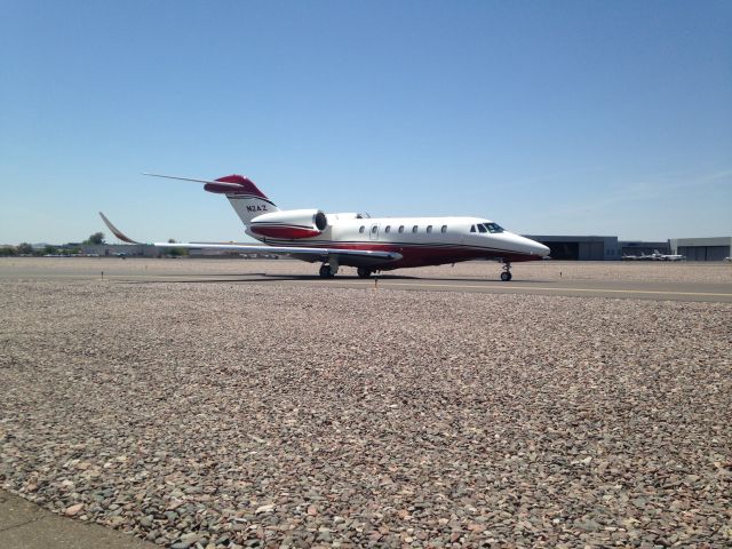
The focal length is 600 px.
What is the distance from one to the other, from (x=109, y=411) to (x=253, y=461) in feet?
7.05

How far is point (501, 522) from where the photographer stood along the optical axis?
3590 millimetres

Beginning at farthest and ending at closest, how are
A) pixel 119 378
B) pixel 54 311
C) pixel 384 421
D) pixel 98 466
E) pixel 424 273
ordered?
pixel 424 273 → pixel 54 311 → pixel 119 378 → pixel 384 421 → pixel 98 466

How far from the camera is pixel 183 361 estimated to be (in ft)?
27.3

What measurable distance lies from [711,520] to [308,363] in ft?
17.6

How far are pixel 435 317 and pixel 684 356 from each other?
17.4ft

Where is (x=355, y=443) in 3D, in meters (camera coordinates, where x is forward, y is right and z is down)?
(4.95, -0.09, 1.39)

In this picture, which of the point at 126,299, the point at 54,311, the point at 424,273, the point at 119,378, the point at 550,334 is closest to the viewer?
the point at 119,378

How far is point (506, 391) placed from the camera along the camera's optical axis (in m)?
6.52

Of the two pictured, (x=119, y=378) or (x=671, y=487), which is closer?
(x=671, y=487)

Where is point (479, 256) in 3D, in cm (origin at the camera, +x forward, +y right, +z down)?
(2683, 510, -79)

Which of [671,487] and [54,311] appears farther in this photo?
[54,311]

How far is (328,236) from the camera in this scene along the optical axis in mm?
32281

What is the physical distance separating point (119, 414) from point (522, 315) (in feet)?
30.6

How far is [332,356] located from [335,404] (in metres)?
2.46

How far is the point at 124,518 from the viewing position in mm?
3697

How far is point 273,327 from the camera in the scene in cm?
1152

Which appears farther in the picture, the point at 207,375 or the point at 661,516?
the point at 207,375

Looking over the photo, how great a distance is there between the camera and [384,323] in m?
12.0

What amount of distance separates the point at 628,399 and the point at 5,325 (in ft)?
37.5

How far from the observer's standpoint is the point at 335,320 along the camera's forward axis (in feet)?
41.1

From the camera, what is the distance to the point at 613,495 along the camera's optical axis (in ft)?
12.9

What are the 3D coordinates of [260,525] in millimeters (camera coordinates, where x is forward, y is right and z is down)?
(3576, -632, 1499)
